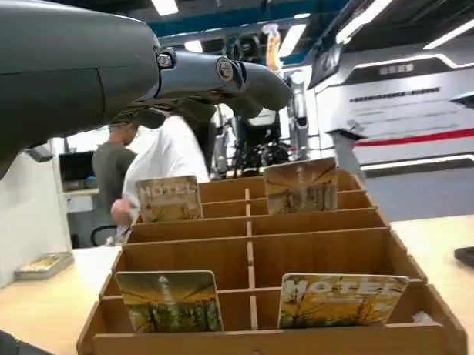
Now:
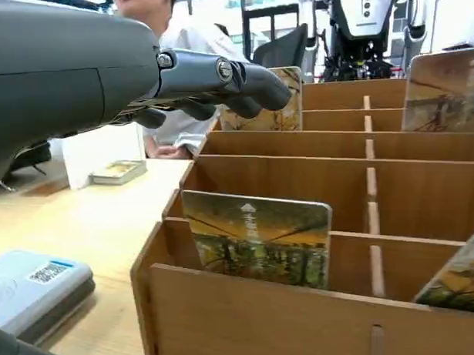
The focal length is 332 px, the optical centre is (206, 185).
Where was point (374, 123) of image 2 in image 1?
[251, 209]
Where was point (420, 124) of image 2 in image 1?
[279, 208]
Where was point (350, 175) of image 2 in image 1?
[237, 249]
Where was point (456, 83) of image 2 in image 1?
[293, 182]
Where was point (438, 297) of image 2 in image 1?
[288, 322]
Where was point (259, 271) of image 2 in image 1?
[176, 326]
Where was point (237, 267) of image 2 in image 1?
[160, 326]
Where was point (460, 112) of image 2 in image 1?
[300, 199]
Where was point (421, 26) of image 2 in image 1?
[304, 117]
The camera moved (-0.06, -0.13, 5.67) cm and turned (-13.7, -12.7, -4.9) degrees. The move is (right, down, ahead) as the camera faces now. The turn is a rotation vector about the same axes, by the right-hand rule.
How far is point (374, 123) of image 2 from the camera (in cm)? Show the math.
Match in image 1: (251, 209)
Lens distortion: small
With the camera's turn undone = (251, 209) rotated by (13.7, 12.7, 4.9) degrees = (332, 135)
Shift in x = 332 - 374 = -42 px
Pixels from centre = 332 - 206 = 126 px
Depth = (focal length * move right - pixels from centre * move ahead) / shift = (332 * (-0.06) - 126 * 5.67) / (-42) = (-19.92 - 714.42) / (-42) = -734.34 / (-42) = 17.5 cm
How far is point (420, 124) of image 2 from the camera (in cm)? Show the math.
Match in image 1: (279, 208)
Lens distortion: small
With the camera's turn undone = (279, 208) rotated by (13.7, 12.7, 4.9) degrees = (364, 137)
Shift in x = 364 - 420 = -56 px
Pixels from centre = 364 - 206 = 158 px
Depth = (focal length * move right - pixels from centre * move ahead) / shift = (332 * (-0.06) - 158 * 5.67) / (-56) = (-19.92 - 895.86) / (-56) = -915.78 / (-56) = 16.4 cm
